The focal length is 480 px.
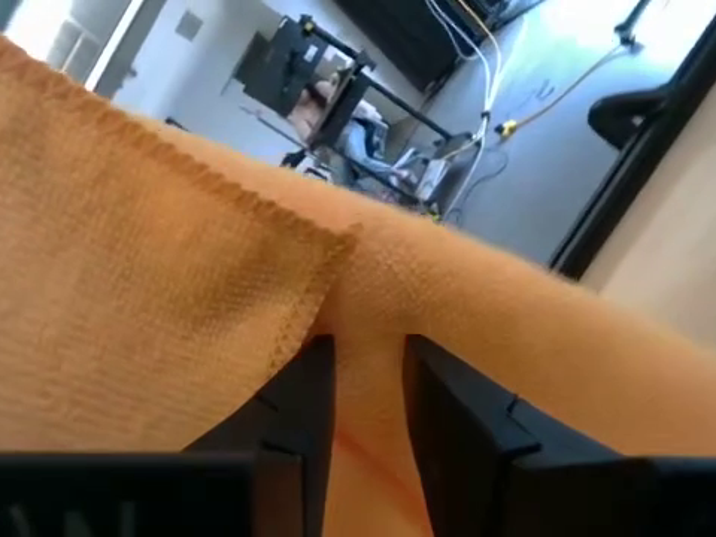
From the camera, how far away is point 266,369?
101 millimetres

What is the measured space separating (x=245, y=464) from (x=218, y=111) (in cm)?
372.9

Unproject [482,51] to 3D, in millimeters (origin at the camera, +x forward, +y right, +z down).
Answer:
(3454, 869, -1528)

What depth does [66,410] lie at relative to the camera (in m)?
0.10

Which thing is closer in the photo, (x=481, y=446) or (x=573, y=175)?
(x=481, y=446)

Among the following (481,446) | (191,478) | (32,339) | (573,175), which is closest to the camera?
(191,478)

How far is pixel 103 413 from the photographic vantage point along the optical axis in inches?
3.88

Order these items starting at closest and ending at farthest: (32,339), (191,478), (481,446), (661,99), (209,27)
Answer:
(191,478) < (481,446) < (32,339) < (661,99) < (209,27)

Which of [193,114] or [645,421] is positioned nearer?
[645,421]

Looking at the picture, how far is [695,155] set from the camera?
337 mm

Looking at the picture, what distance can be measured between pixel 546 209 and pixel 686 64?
1788 mm

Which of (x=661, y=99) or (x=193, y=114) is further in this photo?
(x=193, y=114)

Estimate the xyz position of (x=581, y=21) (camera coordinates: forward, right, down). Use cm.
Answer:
(260.3, 116.7, -129.8)

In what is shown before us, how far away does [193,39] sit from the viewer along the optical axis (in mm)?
3327

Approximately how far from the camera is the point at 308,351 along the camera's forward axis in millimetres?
91

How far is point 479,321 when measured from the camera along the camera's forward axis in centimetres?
10.5

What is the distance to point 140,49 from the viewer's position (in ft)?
10.85

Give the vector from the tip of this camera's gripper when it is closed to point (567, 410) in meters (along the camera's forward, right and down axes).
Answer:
(0.003, 0.044, 0.013)

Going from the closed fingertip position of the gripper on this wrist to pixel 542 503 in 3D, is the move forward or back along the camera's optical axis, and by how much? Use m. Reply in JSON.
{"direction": "back", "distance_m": 0.059}

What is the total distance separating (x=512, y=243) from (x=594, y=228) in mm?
1861

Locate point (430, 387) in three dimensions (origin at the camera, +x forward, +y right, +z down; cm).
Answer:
(8.5, 1.2, 2.1)

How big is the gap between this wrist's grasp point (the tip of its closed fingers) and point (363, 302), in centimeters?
1.5

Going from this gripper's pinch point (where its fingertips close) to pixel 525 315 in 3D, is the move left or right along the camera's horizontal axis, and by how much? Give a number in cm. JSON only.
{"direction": "right", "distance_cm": 3.3}

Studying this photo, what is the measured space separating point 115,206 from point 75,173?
0.01 m

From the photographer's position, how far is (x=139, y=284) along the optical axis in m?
0.10

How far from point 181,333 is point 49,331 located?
0.03 m

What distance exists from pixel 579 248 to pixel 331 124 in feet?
8.39
